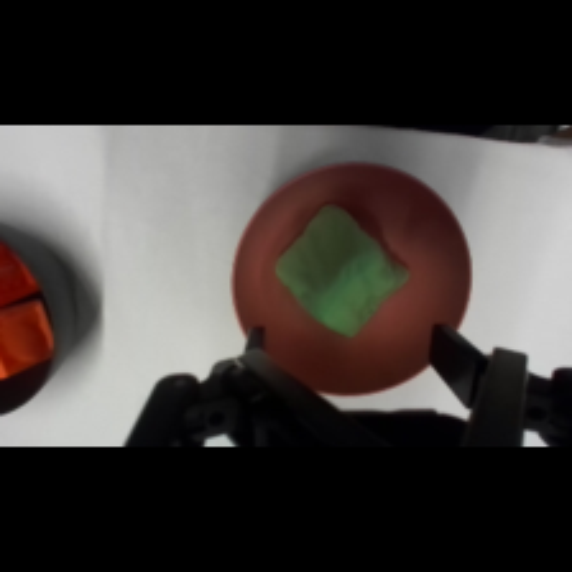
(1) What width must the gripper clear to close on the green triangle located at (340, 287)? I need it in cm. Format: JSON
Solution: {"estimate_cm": 9.1}
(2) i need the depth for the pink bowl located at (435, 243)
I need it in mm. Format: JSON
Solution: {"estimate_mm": 243}
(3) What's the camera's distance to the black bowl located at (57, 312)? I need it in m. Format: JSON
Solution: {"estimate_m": 0.246}
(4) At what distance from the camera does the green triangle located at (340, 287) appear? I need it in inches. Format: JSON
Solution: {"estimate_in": 9.4}
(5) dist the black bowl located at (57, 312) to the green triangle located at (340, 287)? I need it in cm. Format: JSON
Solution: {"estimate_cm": 22.6}
